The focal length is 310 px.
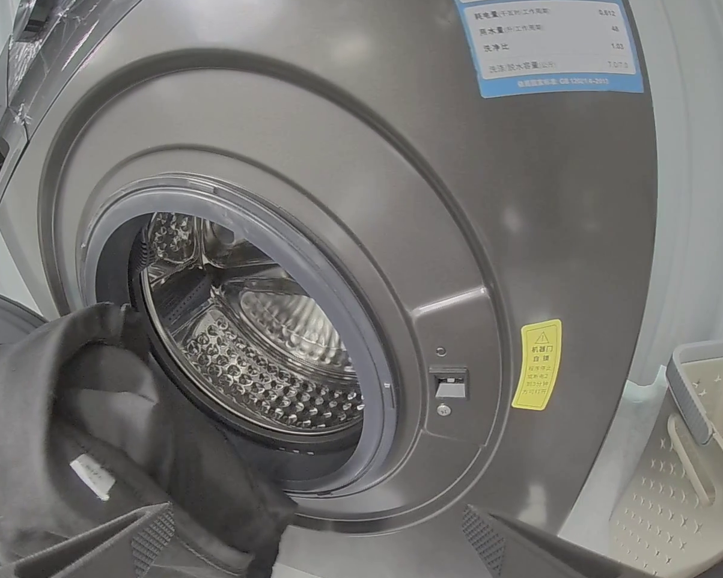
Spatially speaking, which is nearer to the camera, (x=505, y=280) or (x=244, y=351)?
(x=505, y=280)

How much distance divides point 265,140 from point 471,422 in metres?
0.192

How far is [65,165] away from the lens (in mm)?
181

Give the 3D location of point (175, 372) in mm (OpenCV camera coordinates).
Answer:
(-239, 102, 346)

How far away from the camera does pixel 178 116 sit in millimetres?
148

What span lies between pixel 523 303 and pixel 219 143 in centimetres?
16.9

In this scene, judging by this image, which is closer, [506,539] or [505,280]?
[506,539]

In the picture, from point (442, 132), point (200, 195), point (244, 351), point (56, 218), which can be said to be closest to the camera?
point (442, 132)

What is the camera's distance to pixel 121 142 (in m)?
0.164

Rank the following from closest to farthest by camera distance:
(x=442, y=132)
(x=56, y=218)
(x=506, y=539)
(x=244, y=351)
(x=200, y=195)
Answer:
1. (x=506, y=539)
2. (x=442, y=132)
3. (x=200, y=195)
4. (x=56, y=218)
5. (x=244, y=351)

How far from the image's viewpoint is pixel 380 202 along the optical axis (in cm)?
14.2

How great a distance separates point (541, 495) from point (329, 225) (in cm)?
23.0

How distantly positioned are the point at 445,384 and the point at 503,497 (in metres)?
0.114

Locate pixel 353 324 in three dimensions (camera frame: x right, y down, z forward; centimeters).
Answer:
(-0.4, 1.9, 17.1)

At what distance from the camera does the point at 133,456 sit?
0.114 meters

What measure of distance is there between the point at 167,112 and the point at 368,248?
137mm

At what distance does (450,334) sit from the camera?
160 mm

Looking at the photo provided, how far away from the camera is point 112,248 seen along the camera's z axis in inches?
8.66

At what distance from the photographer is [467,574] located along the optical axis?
0.258 m

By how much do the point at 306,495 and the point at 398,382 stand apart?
0.194 m

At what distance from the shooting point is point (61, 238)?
8.80 inches

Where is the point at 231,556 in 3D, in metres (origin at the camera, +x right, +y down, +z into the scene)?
(-0.075, 0.159, 0.132)

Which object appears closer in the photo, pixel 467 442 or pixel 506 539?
pixel 506 539
